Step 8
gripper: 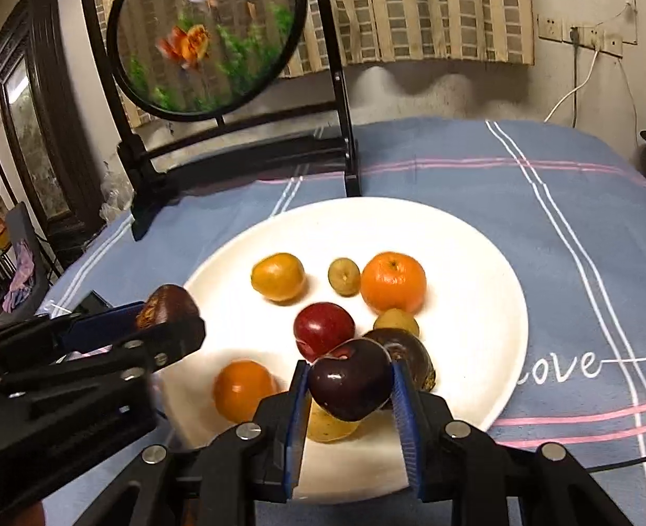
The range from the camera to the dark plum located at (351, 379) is 9.9 cm.
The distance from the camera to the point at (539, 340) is 17.4 cm.
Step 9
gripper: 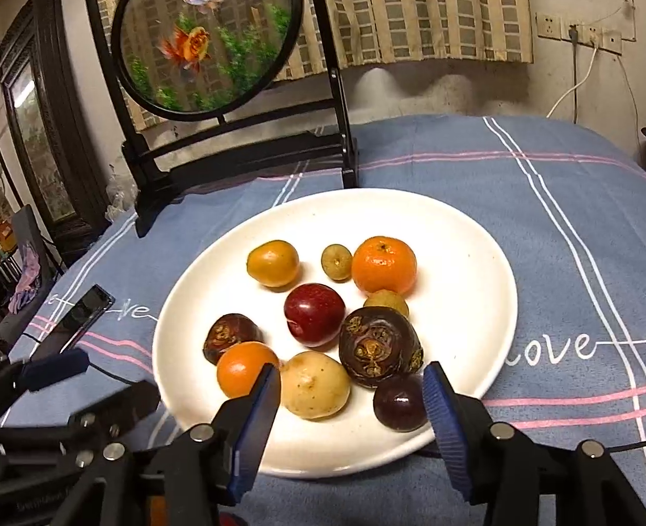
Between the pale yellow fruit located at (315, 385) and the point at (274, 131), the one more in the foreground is the pale yellow fruit located at (315, 385).
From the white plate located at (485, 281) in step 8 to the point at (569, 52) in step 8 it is 103.2 cm.
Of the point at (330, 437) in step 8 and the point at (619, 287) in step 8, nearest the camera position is the point at (330, 437) in step 8.
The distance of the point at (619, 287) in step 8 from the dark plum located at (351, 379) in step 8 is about 23.8 cm.
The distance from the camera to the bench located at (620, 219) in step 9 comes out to 21.4 cm.
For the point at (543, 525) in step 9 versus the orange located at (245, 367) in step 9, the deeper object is the orange located at (245, 367) in step 9.
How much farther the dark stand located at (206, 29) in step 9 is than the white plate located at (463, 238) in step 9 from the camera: 10.4 cm.
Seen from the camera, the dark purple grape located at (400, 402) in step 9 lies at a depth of 13.5 cm.
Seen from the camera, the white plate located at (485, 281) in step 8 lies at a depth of 20.5 cm.
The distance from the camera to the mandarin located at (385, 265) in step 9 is 20.6 cm.
